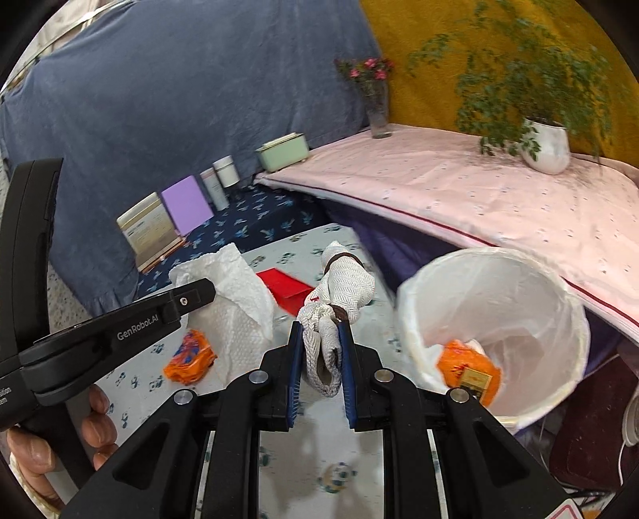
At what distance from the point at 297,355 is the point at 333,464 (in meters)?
0.18

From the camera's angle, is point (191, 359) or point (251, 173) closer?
point (191, 359)

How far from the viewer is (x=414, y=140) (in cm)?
83.6

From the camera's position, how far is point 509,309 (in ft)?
1.05

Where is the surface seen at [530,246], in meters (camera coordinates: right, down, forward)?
(0.300, -0.032, 0.260)

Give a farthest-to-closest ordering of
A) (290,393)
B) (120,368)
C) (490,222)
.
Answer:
1. (120,368)
2. (490,222)
3. (290,393)

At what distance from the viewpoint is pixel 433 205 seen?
39.8cm

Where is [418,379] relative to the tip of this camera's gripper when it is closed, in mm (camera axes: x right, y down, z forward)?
(97, 75, 89)

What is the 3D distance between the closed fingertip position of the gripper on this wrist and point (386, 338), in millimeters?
174

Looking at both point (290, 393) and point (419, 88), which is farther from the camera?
point (419, 88)

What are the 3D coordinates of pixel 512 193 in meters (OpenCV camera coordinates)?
(0.395, -0.156, 0.382)

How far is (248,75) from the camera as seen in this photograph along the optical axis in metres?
0.78

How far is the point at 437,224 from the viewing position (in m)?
0.39

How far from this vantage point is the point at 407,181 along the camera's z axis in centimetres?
52.7

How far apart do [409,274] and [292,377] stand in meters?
0.74

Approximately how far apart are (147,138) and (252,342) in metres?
1.01

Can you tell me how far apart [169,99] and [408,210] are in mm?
980

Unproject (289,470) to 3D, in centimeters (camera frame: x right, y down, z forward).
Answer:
(-3.2, 20.1, 18.6)

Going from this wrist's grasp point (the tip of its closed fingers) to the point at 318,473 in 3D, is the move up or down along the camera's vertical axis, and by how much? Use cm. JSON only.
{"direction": "down", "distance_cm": 16.0}

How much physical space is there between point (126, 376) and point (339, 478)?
0.44 metres

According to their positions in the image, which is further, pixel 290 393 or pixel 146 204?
pixel 146 204

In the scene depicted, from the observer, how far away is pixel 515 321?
0.31 meters

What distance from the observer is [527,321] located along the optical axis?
28.5 centimetres

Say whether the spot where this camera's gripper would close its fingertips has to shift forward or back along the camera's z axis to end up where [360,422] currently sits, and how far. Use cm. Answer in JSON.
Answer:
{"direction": "back", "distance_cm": 6.4}

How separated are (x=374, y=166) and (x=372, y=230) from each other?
21.5 cm

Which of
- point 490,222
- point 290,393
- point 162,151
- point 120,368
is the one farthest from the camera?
point 162,151

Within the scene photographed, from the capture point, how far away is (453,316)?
0.38 m
